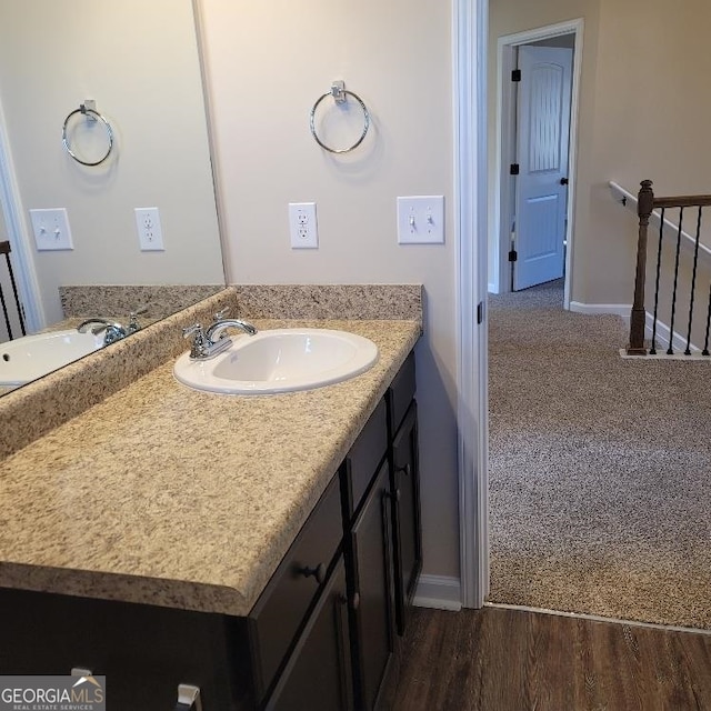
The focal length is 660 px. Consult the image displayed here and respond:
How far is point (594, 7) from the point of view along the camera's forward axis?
4.47 m

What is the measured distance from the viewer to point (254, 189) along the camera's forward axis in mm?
1747

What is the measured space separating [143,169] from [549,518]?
175cm

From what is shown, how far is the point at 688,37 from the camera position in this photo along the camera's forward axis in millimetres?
4195

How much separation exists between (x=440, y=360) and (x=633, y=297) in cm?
318

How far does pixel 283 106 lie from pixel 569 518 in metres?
1.67

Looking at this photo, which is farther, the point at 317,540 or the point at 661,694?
the point at 661,694

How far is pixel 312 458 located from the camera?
98 centimetres

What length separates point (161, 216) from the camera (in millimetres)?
1652

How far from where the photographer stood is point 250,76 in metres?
1.66

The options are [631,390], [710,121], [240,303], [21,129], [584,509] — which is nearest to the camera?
[21,129]

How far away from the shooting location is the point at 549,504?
242cm

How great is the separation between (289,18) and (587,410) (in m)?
2.41

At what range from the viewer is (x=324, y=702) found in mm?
1045

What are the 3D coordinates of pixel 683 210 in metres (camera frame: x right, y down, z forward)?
(2.22, -0.98, 4.43)

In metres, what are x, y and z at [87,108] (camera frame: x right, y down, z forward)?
(-0.58, -0.53, 1.41)

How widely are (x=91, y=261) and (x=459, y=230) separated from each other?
2.82ft

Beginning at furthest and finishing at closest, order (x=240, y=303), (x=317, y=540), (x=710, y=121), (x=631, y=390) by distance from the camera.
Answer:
(x=710, y=121) > (x=631, y=390) > (x=240, y=303) > (x=317, y=540)

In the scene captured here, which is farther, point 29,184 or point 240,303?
point 240,303

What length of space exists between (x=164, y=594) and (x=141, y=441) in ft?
1.35

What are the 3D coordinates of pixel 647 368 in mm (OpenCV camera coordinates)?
(1715, 75, 3857)

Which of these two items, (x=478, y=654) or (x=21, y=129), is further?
(x=478, y=654)

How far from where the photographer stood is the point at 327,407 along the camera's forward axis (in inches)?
46.4
